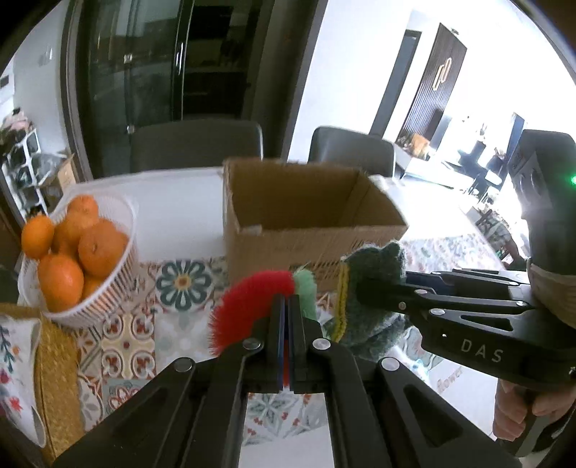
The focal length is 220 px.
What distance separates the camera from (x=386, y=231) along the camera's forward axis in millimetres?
257

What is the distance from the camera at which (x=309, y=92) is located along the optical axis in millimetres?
1125

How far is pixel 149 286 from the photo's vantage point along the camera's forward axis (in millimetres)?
297

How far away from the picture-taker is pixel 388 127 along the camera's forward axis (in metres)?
2.490

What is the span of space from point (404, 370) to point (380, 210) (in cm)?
30.4

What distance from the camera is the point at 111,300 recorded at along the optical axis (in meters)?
0.235

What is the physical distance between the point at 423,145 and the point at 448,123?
2.863 feet

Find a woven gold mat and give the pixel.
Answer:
(57, 378)

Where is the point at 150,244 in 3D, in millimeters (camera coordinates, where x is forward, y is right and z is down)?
(347, -243, 0)

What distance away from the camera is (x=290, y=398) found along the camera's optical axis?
0.777 ft

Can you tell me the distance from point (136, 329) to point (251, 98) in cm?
153.8

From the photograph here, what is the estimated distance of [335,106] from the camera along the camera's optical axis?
123.1 cm

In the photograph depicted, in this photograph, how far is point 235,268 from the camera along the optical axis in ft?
0.795

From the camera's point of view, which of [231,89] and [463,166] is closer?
[231,89]

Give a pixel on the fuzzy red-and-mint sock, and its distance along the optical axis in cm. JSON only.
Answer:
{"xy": [252, 299], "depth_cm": 13.0}

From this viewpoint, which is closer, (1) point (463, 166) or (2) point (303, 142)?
(2) point (303, 142)

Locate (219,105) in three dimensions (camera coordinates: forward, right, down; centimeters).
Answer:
(253.5, -92.2, -193.7)

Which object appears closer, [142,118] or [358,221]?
[358,221]

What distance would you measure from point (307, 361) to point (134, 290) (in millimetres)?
325
